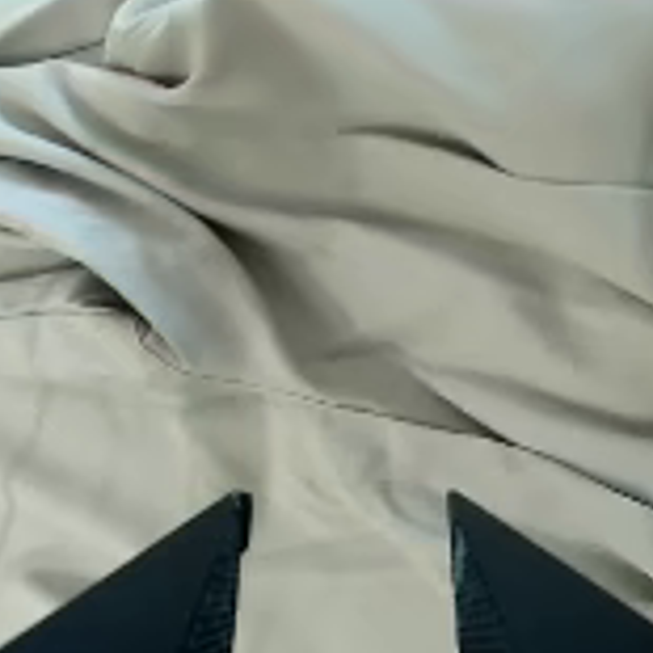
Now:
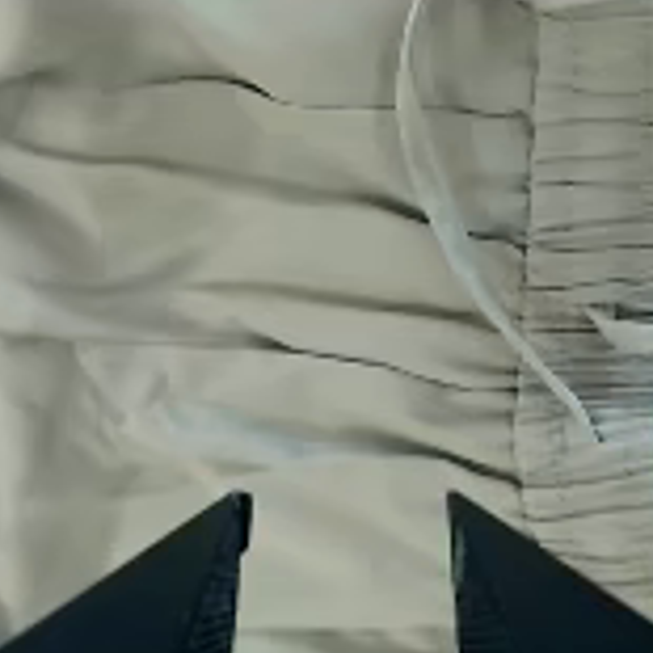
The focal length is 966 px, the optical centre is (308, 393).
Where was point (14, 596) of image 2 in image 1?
hidden
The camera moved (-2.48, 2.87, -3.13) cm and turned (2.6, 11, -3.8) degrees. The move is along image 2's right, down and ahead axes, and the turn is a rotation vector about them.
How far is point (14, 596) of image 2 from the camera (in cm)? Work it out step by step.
In image 1: hidden, so can't triangulate
Depth by eye ~ 45.1 cm
